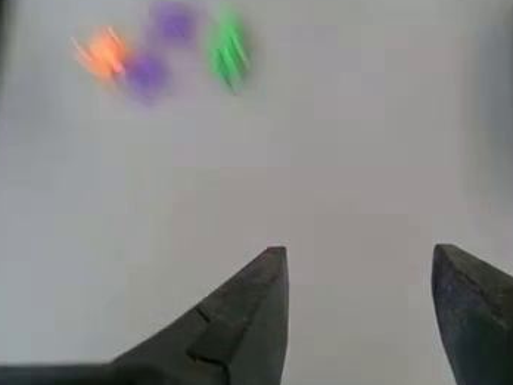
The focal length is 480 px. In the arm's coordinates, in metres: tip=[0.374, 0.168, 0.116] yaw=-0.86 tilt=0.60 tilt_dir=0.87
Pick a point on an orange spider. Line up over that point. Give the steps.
Orange spider: pixel (102, 58)
Going straight down, the gripper lands at: (364, 291)
Gap right in the picture ≈ -0.137 m
Gap up in the picture ≈ 0.122 m
Picture right, in the arm's axes = (cos(yaw), sin(yaw)) = (cos(-0.86), sin(-0.86)) = (0.652, -0.758)
Picture up, in the arm's axes = (-sin(yaw), cos(yaw)) = (0.758, 0.652)
Move = gap right × picture right + gap up × picture up = -0.137 × (0.652, -0.758) + 0.122 × (0.758, 0.652) = (0.003, 0.183) m
Target = tip + move = (0.374, 0.168) + (0.003, 0.183) = (0.377, 0.351) m
Distance to move = √(0.003² + 0.183²) = 0.183 m
Lined up already (within 0.02 m)? 0.183 ≥ 0.02, so no
